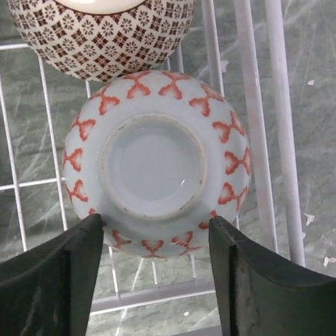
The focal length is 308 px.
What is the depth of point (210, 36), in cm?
24.4
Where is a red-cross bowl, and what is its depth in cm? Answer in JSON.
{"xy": [154, 164], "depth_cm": 14.5}
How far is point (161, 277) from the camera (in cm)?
24.8
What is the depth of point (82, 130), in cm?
14.9
